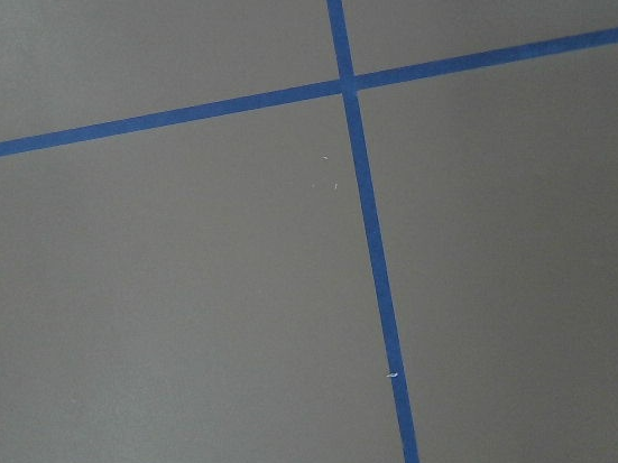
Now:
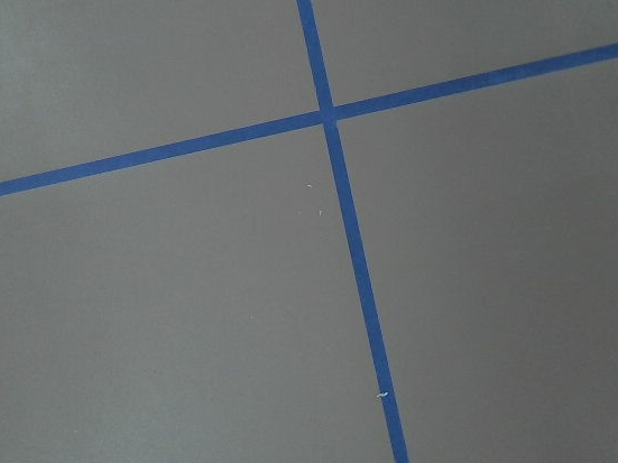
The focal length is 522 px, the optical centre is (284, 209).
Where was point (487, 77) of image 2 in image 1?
[517, 51]
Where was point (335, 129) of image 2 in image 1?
[355, 100]
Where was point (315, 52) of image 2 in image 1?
[338, 17]
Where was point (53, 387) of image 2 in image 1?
[51, 357]
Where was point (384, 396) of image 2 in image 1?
[394, 377]
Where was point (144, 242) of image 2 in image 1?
[150, 211]
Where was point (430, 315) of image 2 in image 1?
[445, 297]
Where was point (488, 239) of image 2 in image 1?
[509, 220]
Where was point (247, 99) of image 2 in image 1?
[263, 64]
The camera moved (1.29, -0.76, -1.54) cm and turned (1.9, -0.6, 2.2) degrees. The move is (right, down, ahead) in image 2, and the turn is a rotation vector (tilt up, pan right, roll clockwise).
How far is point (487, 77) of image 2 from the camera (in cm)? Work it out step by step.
Same point in image 1: (517, 51)
Lens distortion: small
Without the rotation = (517, 51) rotated by (-1.9, 0.6, -2.2) degrees = (515, 60)
Parallax in x = 515 - 487 = 28 px
Pixels from centre = 515 - 284 = 231 px
Depth = (focal length * move right - pixels from centre * move ahead) / parallax = (522 * 1.29 - 231 * (-1.54)) / 28 = (673.38 - (-355.74)) / 28 = 1029.12 / 28 = 36.8 cm
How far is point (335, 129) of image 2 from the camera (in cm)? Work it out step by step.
Same point in image 1: (355, 100)
Lens distortion: small
Without the rotation = (355, 100) rotated by (-1.9, 0.6, -2.2) degrees = (356, 115)
Parallax in x = 356 - 335 = 21 px
Pixels from centre = 356 - 284 = 72 px
Depth = (focal length * move right - pixels from centre * move ahead) / parallax = (522 * 1.29 - 72 * (-1.54)) / 21 = (673.38 - (-110.88)) / 21 = 784.26 / 21 = 37.3 cm
